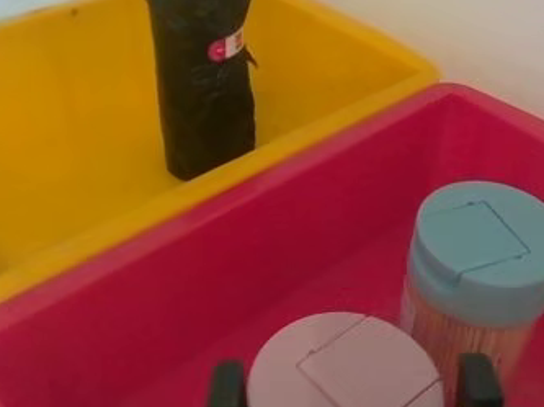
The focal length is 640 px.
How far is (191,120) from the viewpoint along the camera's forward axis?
0.300 m

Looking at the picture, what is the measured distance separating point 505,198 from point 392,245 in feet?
0.311

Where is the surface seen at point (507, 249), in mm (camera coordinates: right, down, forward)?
(70, 14, 187)

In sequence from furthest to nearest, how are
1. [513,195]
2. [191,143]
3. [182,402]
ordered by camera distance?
[191,143] > [182,402] > [513,195]

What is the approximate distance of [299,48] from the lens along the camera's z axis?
0.352 metres

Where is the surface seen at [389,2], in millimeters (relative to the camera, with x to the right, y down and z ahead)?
(69, -117, 376)

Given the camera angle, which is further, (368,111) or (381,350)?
(368,111)

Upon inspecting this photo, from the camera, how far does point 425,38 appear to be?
36.5cm

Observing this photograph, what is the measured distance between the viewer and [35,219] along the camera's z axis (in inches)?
12.32

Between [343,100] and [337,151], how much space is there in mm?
97

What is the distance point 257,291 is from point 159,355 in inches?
1.78

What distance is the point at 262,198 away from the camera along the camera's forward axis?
0.754 ft

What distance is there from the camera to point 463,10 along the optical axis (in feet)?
1.118

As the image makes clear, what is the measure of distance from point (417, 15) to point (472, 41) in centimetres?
3.9

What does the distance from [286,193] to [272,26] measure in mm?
158

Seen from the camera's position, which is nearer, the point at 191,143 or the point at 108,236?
the point at 108,236

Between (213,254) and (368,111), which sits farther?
(368,111)

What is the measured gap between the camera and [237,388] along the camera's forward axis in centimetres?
16.0

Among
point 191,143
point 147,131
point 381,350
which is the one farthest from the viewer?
point 147,131

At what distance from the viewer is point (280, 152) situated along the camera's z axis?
24.6 cm

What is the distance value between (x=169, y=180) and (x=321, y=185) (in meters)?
0.108

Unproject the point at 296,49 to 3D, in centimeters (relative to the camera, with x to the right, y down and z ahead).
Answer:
(1.4, -8.4, 35.5)

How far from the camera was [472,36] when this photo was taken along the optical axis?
341 mm
